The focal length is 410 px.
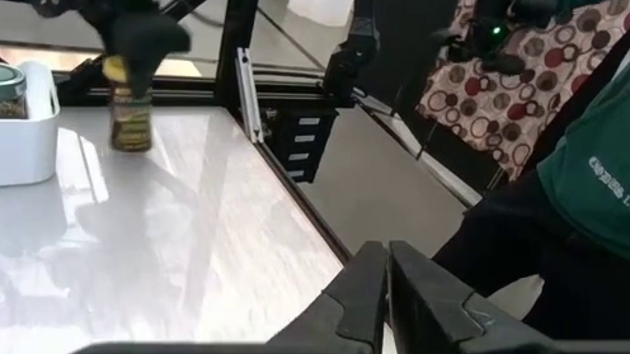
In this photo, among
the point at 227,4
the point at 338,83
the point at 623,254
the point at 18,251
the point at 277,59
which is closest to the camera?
the point at 18,251

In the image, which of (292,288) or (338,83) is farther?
(338,83)

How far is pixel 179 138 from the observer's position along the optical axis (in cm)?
60.1

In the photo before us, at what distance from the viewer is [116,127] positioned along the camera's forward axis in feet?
1.697

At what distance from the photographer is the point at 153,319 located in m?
0.366

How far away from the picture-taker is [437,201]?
2205 mm

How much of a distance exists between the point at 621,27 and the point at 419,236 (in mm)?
1247

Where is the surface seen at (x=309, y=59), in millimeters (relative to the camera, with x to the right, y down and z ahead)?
(-37, -914, 3220)

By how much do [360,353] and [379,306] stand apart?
35mm

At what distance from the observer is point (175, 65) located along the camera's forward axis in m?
0.793

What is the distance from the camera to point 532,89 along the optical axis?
1.971 m

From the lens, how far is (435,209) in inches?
83.72

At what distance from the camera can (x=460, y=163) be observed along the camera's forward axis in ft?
7.724

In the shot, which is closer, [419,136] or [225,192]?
[225,192]

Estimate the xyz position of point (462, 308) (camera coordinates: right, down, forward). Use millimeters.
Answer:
(25, 22, 66)

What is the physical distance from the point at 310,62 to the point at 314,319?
324.0cm

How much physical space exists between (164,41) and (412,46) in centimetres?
238.3

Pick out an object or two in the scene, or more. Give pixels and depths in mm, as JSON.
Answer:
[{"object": "jar", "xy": [132, 118], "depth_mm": 510}]
